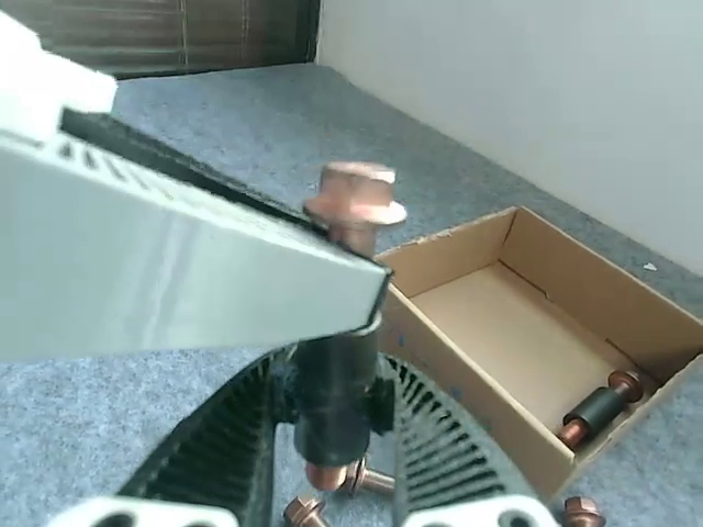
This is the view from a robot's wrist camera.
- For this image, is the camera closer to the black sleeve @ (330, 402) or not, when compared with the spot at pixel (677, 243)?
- Yes.
